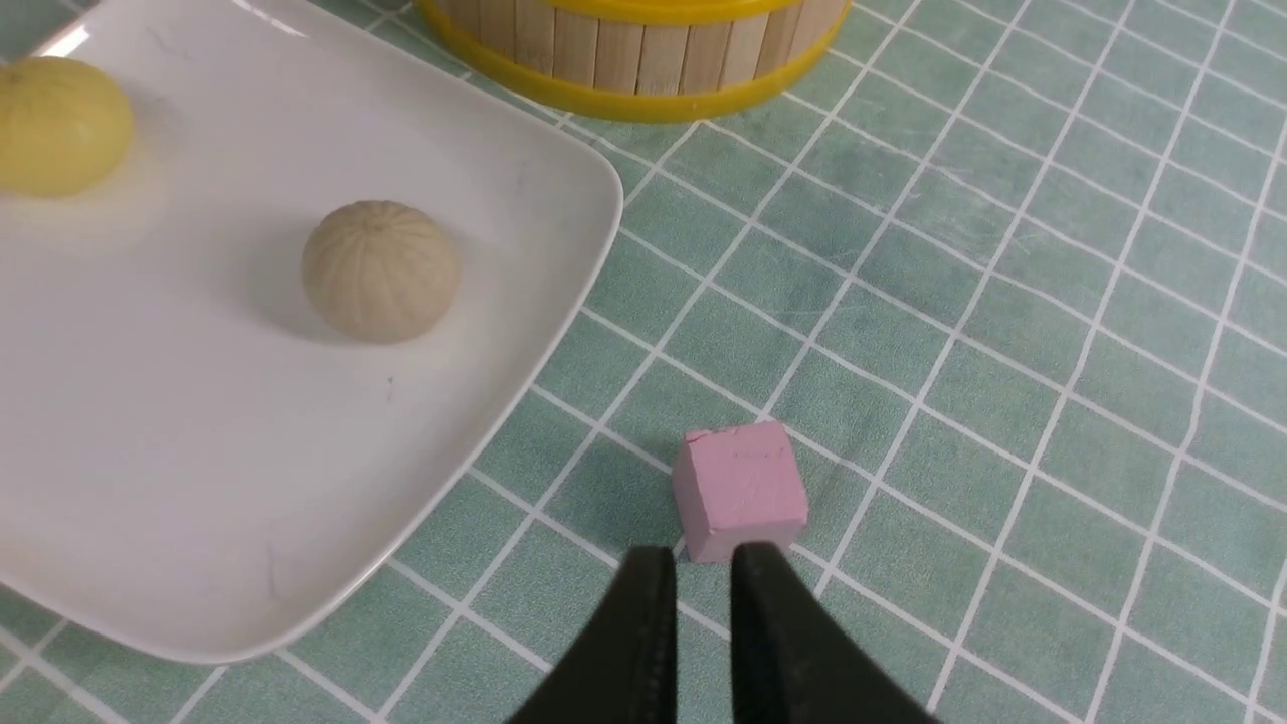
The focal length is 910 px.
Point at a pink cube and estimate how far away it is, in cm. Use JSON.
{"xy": [740, 487], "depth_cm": 27.0}
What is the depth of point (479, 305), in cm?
32.6
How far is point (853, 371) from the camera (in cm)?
33.2
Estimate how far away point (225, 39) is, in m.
0.371
